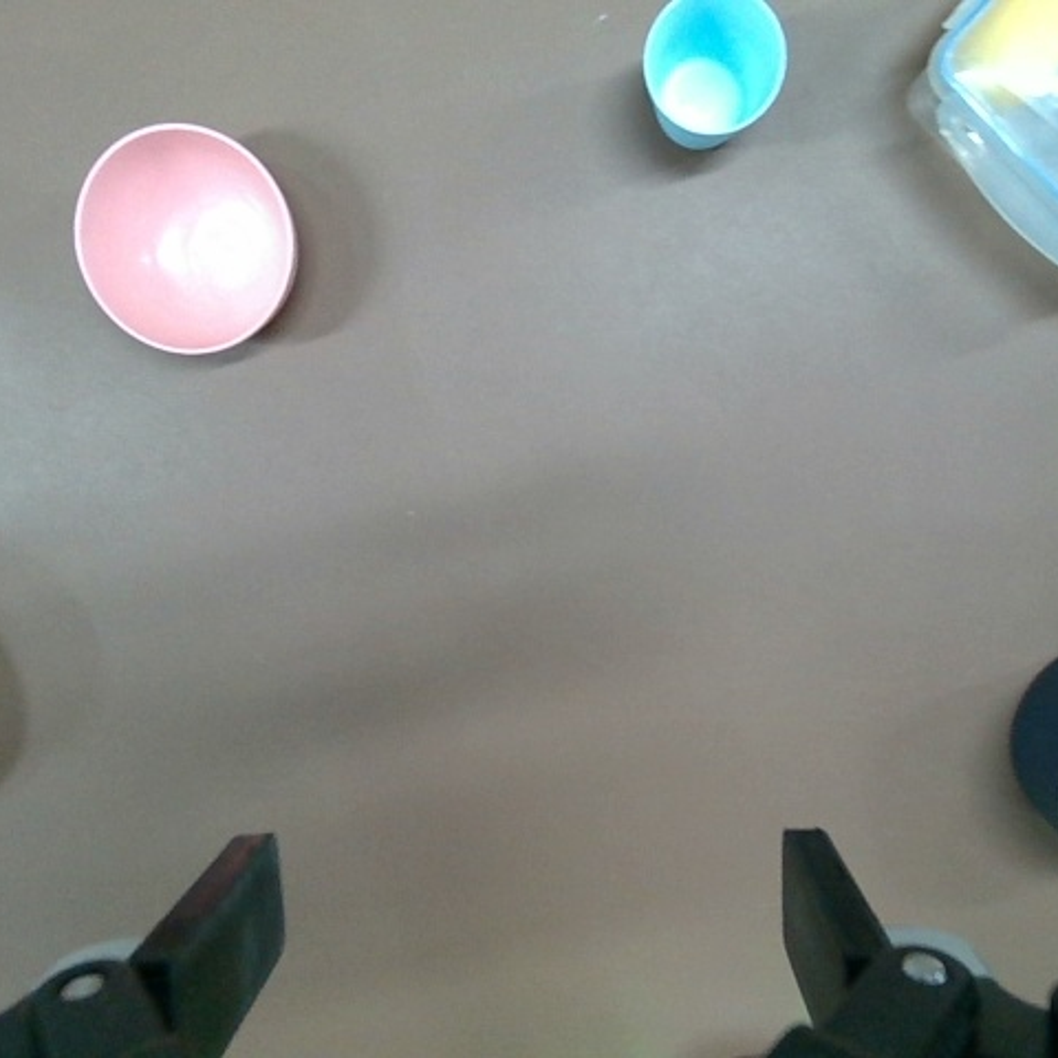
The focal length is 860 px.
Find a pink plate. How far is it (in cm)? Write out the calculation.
Location: (186, 241)
Edges: (109, 313), (259, 164)
Size in pixels = √((259 - 109)² + (313 - 164)²) = 211 px
True size ≈ 13.3 cm
Distance = focal length × true size / size in pixels = 860 × 13.3 / 211 = 54.2 cm
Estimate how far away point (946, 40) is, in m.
0.48
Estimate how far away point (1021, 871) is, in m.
0.64
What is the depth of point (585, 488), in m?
0.59
